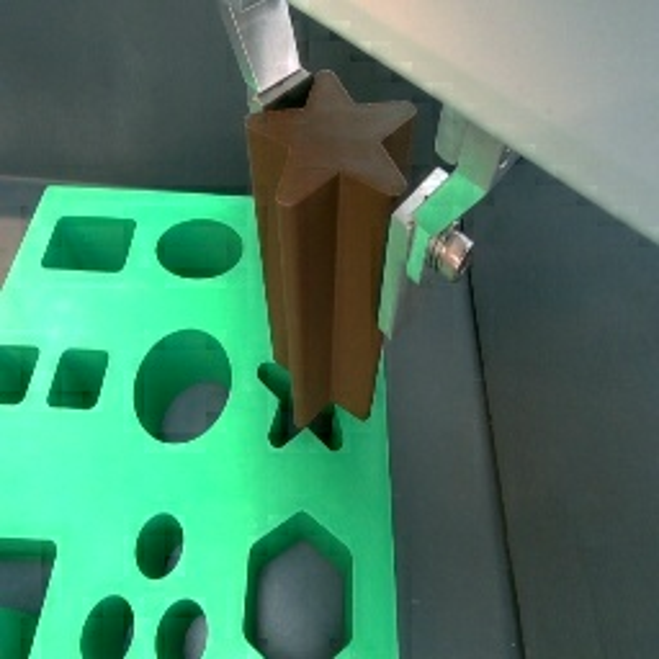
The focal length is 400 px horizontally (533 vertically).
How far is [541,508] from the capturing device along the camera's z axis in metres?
0.227

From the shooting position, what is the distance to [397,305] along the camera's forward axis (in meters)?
0.120

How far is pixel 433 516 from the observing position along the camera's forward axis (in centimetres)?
24.6

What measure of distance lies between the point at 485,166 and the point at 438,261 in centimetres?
2.0

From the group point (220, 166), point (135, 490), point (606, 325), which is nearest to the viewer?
point (135, 490)

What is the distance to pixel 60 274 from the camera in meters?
0.245

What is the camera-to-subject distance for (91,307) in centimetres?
23.6

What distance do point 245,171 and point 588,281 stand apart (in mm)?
264

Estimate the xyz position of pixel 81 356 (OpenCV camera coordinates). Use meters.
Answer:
(-0.139, 0.012, 0.229)

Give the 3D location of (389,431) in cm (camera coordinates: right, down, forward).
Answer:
(4.5, 5.1, 26.8)

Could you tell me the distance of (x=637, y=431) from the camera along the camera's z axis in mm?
206

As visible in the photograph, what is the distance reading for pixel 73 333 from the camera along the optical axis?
229mm

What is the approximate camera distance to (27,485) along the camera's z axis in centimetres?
19.3

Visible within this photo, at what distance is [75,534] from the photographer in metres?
0.185

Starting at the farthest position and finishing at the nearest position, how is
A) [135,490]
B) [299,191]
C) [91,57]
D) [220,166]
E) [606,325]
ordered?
[220,166] > [91,57] > [606,325] > [135,490] > [299,191]

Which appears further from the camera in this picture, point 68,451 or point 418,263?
point 68,451

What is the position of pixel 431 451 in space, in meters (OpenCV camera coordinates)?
(0.072, 0.060, 0.263)

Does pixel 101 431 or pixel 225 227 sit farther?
pixel 225 227

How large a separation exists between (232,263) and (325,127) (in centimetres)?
17.7

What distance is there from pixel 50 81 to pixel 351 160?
0.305m

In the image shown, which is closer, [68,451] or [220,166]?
[68,451]

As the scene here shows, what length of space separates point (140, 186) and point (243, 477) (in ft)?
0.809

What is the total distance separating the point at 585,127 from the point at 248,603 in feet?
0.619
